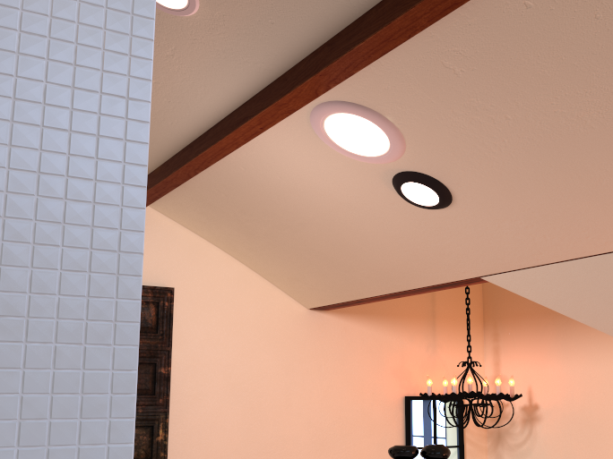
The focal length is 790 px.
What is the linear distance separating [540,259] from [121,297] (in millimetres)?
2618

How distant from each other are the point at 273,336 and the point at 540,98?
2.58 meters

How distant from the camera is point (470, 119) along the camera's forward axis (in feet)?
8.21

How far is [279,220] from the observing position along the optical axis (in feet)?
12.4

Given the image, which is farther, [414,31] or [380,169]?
[380,169]

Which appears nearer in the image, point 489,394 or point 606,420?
point 606,420

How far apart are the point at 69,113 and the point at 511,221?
245cm

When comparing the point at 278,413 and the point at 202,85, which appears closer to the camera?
the point at 202,85

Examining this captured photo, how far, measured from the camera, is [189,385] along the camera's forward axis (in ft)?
13.8

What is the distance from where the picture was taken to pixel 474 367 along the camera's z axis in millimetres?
5163

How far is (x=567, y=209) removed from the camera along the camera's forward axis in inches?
105

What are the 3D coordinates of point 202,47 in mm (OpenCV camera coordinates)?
(-354, -618, 2762)

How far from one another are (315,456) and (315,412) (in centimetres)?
25

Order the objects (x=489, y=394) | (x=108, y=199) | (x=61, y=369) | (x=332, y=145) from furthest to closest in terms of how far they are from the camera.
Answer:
(x=489, y=394)
(x=332, y=145)
(x=108, y=199)
(x=61, y=369)

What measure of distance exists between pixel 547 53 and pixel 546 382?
10.0ft

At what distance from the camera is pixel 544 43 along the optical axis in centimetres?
210

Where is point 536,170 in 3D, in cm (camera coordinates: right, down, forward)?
(75, -19, 257)

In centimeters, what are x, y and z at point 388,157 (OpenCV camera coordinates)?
(30, -26, 287)

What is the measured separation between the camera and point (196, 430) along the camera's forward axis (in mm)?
4186

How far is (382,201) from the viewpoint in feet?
10.5

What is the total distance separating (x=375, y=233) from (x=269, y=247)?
0.83 m

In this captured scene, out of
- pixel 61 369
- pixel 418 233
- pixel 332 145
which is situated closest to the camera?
pixel 61 369

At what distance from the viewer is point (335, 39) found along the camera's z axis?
2.41 meters
